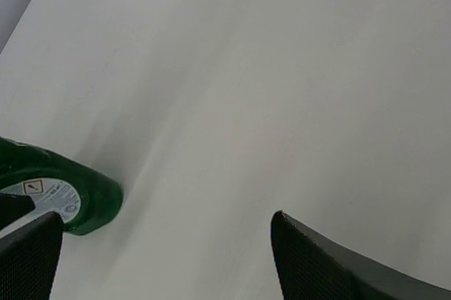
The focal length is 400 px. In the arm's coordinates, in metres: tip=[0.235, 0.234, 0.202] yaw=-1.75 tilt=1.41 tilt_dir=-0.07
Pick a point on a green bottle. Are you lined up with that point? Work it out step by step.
Green bottle: at (29, 185)
Going straight down, the gripper lands at: (308, 290)
Gap right in the image ≈ -0.189 m
Gap up in the image ≈ 0.092 m
Image right, in the arm's axes = (cos(yaw), sin(yaw)) = (cos(-1.75), sin(-1.75)) = (-0.178, -0.984)
Image up, in the arm's axes = (-sin(yaw), cos(yaw)) = (0.984, -0.178)
Move = gap right × image right + gap up × image up = -0.189 × (-0.178, -0.984) + 0.092 × (0.984, -0.178) = (0.124, 0.170) m
Target = tip + move = (0.235, 0.234) + (0.124, 0.170) = (0.359, 0.404) m
Length of the move = √(0.124² + 0.170²) = 0.210 m
Lined up (within 0.02 m)? 0.210 ≥ 0.02, so no
